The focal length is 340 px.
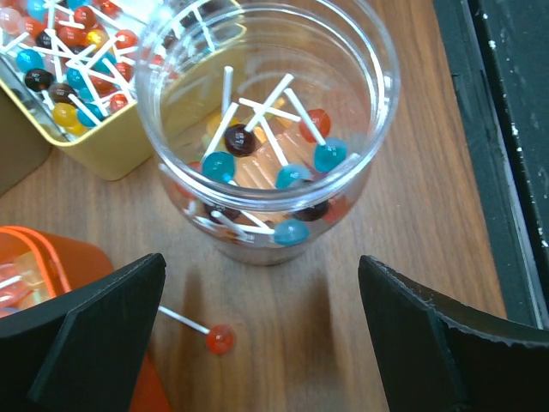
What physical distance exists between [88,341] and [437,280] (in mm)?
180

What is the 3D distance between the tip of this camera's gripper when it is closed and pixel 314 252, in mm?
55

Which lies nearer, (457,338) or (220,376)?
(457,338)

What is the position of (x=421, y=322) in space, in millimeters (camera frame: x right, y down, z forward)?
(37, 30, 86)

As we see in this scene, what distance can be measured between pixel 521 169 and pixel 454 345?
196 millimetres

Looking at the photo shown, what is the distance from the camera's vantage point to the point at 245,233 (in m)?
0.124

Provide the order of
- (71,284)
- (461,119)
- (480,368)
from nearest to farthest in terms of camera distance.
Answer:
(480,368) → (71,284) → (461,119)

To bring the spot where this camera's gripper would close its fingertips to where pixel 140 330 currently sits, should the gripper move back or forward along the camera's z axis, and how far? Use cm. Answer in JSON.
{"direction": "back", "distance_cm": 2.8}

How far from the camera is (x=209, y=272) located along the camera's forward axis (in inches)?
7.44

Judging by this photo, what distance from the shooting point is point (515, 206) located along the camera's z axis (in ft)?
0.732

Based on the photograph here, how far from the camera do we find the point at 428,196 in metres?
0.208

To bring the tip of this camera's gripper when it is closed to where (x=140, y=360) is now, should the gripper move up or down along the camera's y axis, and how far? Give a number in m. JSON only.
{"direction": "down", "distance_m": 0.031}

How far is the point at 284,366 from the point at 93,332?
0.117 m

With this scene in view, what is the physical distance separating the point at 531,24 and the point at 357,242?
20.9 centimetres

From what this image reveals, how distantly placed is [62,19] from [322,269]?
0.222m

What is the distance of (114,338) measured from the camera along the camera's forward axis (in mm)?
101

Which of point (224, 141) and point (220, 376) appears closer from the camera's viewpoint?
point (224, 141)

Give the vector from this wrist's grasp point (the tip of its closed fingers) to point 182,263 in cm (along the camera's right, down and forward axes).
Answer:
(-4.7, 0.6, 4.1)

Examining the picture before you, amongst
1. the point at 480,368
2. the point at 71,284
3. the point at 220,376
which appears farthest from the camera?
the point at 220,376

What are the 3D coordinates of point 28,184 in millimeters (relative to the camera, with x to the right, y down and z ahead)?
(-148, -14, 194)

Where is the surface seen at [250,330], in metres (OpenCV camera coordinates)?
(-0.016, 0.067, 0.183)

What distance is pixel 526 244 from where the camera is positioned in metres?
0.216

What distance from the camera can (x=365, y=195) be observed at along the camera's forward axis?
205 mm

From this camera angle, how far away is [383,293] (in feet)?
0.382

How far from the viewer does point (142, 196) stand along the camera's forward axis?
19.7cm

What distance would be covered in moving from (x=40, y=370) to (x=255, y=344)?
0.124 m

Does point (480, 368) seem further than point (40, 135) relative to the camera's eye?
No
